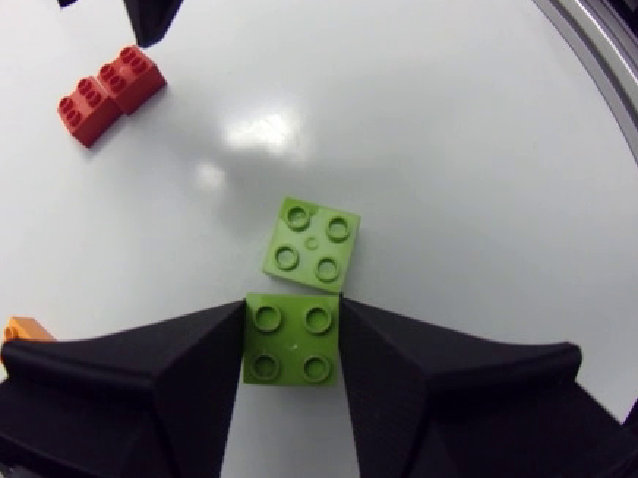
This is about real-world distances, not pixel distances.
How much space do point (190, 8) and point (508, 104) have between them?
22.3cm

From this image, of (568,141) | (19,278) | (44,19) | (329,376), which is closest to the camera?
(329,376)

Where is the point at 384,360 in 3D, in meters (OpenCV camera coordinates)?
(0.014, 0.025, 0.066)

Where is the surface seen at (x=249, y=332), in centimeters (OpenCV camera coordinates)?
(-2.3, 3.2, 10.7)

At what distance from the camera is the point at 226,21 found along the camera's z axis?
0.582 ft

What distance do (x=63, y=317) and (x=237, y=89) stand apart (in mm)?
158

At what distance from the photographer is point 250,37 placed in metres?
0.173

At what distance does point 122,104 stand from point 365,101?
0.134m

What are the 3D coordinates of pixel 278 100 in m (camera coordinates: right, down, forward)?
(-0.020, -0.072, 0.162)

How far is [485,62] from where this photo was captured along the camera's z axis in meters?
0.171

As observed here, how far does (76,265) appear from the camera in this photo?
0.465 ft

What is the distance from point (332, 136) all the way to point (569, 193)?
0.142 meters

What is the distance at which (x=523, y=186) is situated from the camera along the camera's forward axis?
0.152m

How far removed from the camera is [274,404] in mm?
130

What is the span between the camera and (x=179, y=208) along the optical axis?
0.488 ft

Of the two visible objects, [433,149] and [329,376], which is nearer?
[329,376]

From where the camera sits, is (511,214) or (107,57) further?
(107,57)

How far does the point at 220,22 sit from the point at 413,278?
0.635ft

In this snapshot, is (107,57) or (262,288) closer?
(262,288)

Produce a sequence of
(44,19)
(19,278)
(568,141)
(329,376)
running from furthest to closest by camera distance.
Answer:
(44,19) → (568,141) → (19,278) → (329,376)

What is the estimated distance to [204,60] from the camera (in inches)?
6.67

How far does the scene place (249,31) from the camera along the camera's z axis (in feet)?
0.573

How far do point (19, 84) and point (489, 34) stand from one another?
0.379 meters
